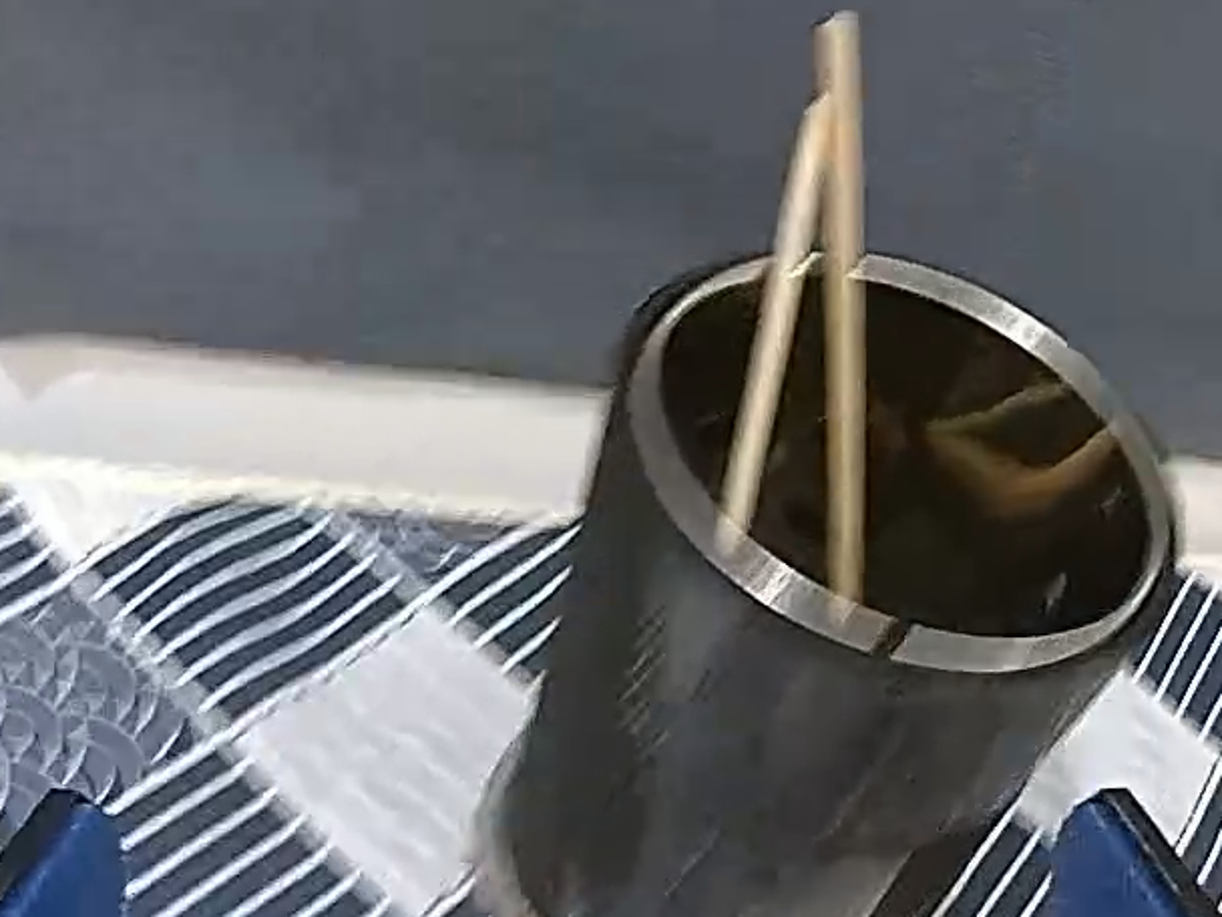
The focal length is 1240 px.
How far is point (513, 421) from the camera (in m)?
0.430
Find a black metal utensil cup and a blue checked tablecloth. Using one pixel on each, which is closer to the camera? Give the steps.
Black metal utensil cup: pixel (798, 688), depth: about 18.2 cm
Blue checked tablecloth: pixel (266, 769), depth: about 31.4 cm
Comparison: 18.2 < 31.4
Closer to the camera: black metal utensil cup
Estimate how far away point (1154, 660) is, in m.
0.394
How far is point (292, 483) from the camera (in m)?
0.389
